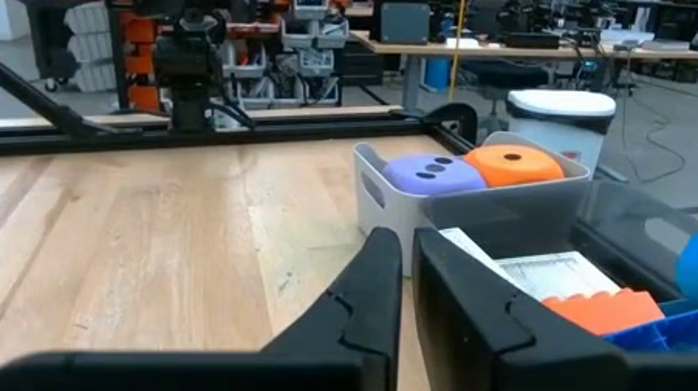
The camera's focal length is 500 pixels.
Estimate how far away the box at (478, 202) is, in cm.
45.6
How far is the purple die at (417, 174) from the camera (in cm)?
43.8
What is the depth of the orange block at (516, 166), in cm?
44.3
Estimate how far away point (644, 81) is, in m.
5.294
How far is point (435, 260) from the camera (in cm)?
8.7
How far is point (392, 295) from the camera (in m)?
0.073
